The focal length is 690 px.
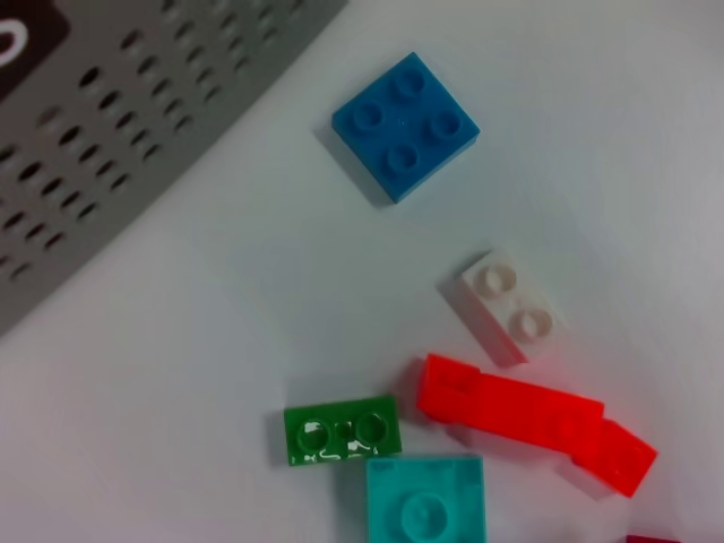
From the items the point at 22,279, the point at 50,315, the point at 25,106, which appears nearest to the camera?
the point at 25,106

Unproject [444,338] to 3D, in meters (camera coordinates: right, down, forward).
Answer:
(0.026, 0.018, 0.201)

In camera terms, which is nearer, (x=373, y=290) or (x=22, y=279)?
(x=22, y=279)

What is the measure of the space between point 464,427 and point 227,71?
0.115 metres

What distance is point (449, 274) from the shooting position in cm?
20.3

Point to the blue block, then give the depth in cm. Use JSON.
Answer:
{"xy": [406, 125], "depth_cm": 19.8}

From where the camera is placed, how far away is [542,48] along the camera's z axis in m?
0.213

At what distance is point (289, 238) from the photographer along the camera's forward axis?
203mm

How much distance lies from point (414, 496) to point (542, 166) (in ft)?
0.338

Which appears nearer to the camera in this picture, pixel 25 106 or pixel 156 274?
pixel 25 106

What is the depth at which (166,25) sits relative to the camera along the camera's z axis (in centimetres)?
13.0

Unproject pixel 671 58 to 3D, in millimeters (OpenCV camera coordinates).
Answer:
(97, -67, 214)

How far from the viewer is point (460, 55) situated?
211 millimetres

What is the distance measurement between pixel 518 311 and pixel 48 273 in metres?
0.123

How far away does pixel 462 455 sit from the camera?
194mm

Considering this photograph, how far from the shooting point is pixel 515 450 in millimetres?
197

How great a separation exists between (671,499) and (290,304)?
4.79 inches

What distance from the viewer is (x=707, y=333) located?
204 millimetres
